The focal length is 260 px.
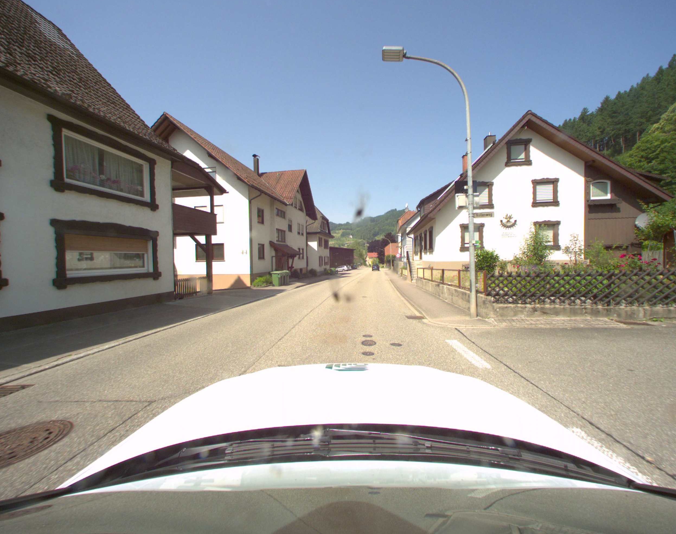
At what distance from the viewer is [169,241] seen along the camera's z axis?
35.1 ft

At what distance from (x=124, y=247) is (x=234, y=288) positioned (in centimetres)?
1032

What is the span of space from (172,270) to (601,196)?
2256 cm

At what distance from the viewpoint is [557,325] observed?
18.6 ft

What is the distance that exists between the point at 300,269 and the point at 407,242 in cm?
1603

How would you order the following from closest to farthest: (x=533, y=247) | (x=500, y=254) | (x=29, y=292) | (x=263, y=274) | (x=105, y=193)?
(x=29, y=292) < (x=105, y=193) < (x=533, y=247) < (x=500, y=254) < (x=263, y=274)

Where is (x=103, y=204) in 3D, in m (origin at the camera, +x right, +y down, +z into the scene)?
(-7.20, -1.89, 8.22)

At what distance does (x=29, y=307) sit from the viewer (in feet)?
21.4

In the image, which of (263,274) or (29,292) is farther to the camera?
(263,274)

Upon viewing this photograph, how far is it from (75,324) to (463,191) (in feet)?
35.8

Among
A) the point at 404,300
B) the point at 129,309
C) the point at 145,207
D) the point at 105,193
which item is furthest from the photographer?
the point at 404,300

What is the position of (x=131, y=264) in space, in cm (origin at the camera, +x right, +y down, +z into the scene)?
(-729, -9, 946)

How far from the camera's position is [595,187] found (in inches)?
581

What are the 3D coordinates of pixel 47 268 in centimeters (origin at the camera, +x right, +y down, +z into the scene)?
(-742, 3, 688)

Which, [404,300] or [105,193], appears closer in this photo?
[105,193]

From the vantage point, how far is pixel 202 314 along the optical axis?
28.8 ft

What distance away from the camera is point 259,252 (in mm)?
23540

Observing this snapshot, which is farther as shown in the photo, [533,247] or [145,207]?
[533,247]

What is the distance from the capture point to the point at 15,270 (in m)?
6.30

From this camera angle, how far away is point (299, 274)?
27.0 m

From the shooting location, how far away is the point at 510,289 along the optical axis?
665 centimetres

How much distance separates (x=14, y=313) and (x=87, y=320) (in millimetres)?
1329

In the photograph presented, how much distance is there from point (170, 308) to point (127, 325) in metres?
2.59
